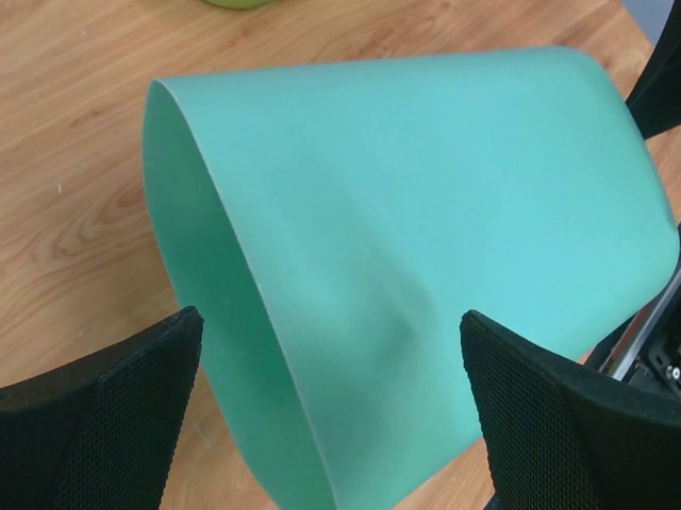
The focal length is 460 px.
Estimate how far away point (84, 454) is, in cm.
8.0
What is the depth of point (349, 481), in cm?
15.8
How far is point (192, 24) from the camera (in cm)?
37.8
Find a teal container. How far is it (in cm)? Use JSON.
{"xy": [387, 193], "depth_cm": 17.7}
